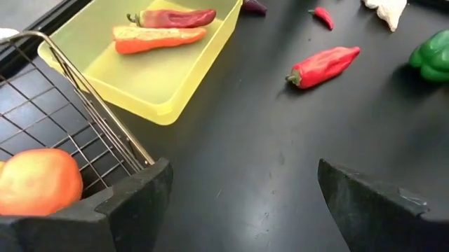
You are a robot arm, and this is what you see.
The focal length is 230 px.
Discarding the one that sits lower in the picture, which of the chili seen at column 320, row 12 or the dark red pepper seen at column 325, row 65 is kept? the chili
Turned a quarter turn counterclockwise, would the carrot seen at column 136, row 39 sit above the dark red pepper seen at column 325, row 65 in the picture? no
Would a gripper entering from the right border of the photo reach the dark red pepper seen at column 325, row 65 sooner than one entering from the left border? yes
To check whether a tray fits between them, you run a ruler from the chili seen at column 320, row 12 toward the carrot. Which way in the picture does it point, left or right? left
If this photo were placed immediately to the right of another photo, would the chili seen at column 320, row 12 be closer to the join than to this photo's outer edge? no
